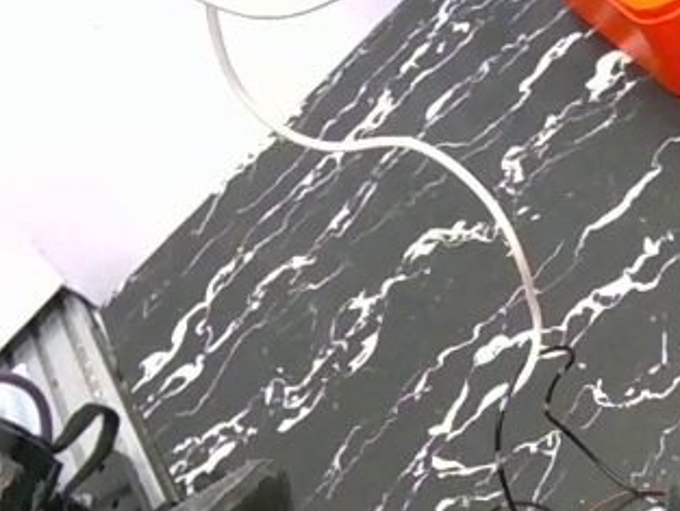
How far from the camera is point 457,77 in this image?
65.3 centimetres

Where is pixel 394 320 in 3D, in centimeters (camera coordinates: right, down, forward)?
(3.2, 3.7, 53.6)

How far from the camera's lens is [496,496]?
41.5 centimetres

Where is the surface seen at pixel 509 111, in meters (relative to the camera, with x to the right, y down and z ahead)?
(0.106, -0.089, 0.589)

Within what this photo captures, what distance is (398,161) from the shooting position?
63.3 cm

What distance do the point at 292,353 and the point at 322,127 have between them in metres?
0.21

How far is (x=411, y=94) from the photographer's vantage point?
67.2cm

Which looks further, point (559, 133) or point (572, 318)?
point (559, 133)

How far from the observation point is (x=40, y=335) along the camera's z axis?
812 millimetres

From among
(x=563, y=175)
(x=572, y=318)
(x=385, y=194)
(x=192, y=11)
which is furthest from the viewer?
(x=192, y=11)

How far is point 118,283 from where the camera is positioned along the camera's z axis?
78.5 centimetres

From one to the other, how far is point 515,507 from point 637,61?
27.4cm

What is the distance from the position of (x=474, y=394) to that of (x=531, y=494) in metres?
0.07

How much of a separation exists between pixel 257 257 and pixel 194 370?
0.09 meters

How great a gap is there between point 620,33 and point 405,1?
266 mm

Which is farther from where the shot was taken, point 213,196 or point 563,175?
point 213,196

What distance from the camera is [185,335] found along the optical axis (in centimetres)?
66.8

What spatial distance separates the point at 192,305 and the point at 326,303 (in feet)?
0.44

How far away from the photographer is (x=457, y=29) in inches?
27.16

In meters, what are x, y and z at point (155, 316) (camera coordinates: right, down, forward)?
(-0.129, 0.046, 0.713)

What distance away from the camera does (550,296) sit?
1.546 ft

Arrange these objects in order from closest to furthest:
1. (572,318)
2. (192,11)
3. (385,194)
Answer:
(572,318) → (385,194) → (192,11)
